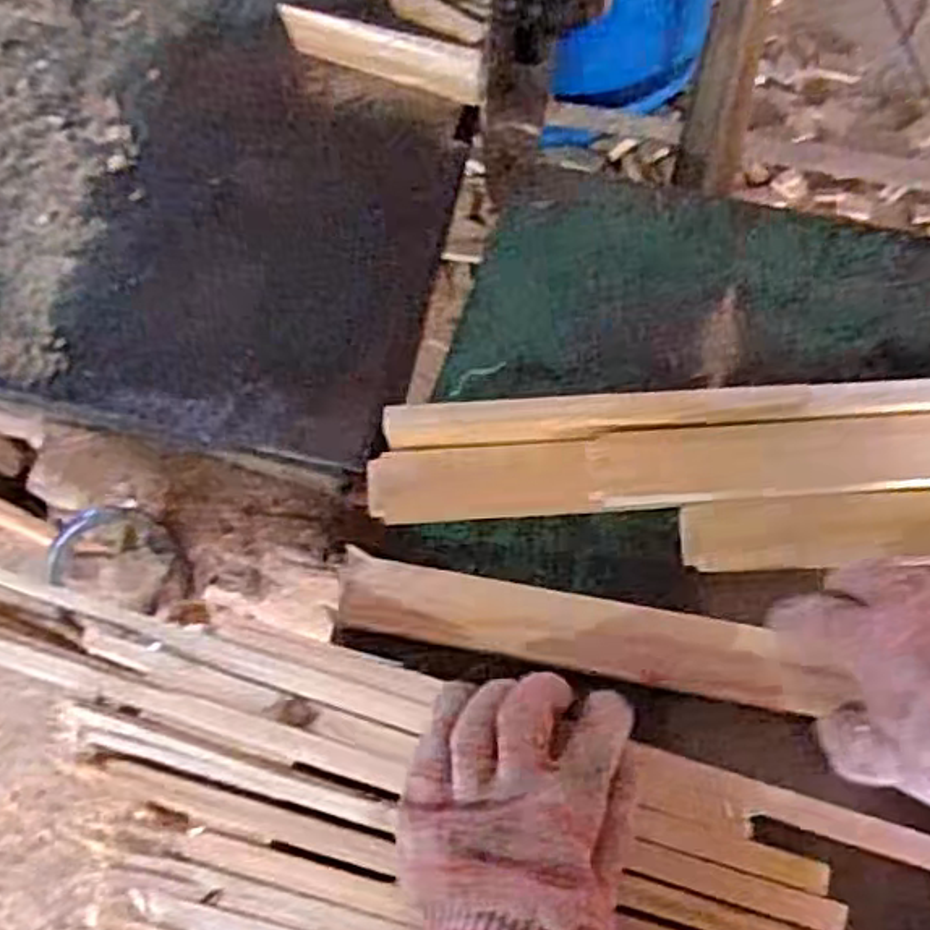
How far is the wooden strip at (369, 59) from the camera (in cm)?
63.9
